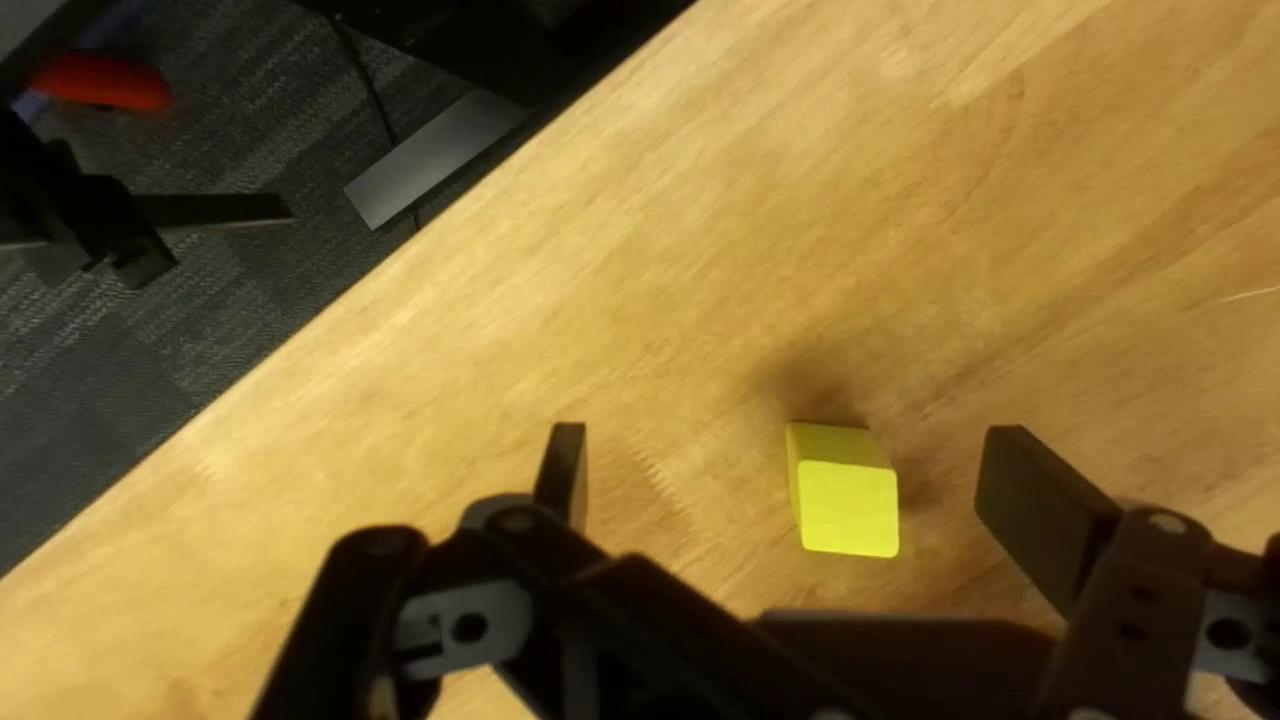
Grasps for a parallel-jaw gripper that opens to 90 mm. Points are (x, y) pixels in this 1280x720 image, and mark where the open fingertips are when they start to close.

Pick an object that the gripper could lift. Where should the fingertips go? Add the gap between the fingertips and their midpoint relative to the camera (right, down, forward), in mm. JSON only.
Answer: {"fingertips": [[754, 476], [913, 470]], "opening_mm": 51, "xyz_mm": [62, 35, 239]}

